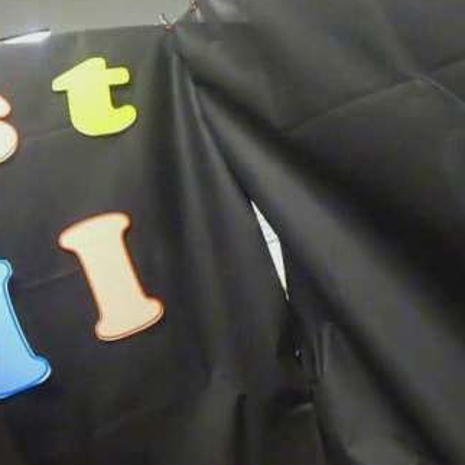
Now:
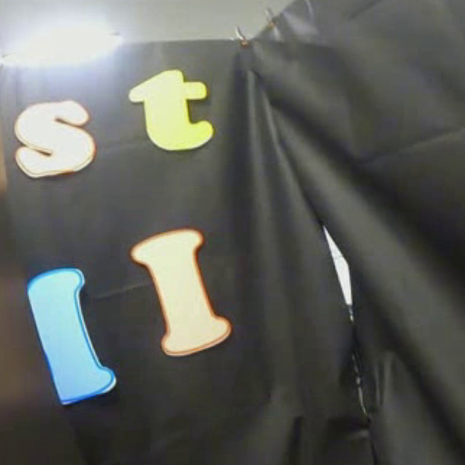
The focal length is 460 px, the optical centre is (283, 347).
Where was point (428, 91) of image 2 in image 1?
[345, 57]
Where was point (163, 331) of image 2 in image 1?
[96, 316]
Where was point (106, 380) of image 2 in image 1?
[40, 370]
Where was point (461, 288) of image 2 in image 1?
[389, 250]
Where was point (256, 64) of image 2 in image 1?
[179, 46]
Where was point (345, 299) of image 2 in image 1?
[278, 272]
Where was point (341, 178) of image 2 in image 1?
[264, 150]
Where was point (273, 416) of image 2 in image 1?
[215, 396]
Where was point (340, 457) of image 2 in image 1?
[285, 431]
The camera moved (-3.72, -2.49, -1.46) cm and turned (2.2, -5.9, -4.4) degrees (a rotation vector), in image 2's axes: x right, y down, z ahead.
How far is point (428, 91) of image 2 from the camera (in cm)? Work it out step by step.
Match in image 1: (345, 57)
Lens distortion: too large to triangulate
Estimated depth ~ 66.3 cm
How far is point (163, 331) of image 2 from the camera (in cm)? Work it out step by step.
Match in image 1: (96, 316)
Lens distortion: too large to triangulate
Estimated depth ~ 102.2 cm
